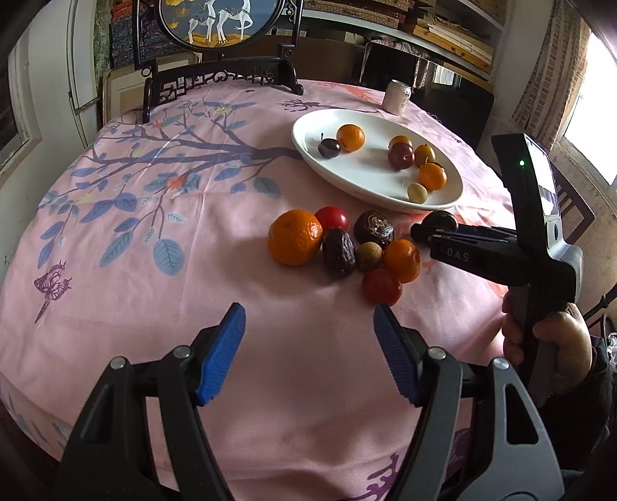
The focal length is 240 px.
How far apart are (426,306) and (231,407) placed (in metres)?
0.175

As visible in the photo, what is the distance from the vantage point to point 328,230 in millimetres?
185

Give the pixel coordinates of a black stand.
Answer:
[219,23]

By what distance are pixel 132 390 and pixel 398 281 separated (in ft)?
0.591

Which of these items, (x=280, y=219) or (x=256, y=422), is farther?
(x=280, y=219)

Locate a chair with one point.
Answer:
(574,208)

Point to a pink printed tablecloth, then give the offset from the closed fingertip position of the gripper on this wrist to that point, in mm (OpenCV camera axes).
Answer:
(154, 269), offset (-130, -13, 38)

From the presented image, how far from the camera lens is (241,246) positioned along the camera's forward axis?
19.9cm

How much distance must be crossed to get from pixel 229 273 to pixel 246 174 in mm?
133

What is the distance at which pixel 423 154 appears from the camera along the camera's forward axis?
1.026ft

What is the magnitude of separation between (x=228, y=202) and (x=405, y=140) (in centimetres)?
27.1

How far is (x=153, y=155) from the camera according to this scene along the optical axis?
0.277m

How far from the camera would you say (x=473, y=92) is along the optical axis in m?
0.981

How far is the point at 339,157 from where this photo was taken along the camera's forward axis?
0.304 meters

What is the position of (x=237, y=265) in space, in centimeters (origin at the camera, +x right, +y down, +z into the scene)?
(-5.7, 1.7, 18.6)

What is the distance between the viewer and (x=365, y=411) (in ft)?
0.408

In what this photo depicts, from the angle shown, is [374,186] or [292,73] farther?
[292,73]

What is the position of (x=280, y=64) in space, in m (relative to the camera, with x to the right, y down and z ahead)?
(-0.073, -0.469, 0.485)

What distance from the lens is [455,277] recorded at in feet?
0.700

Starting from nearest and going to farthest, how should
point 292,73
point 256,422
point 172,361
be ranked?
point 172,361 → point 256,422 → point 292,73
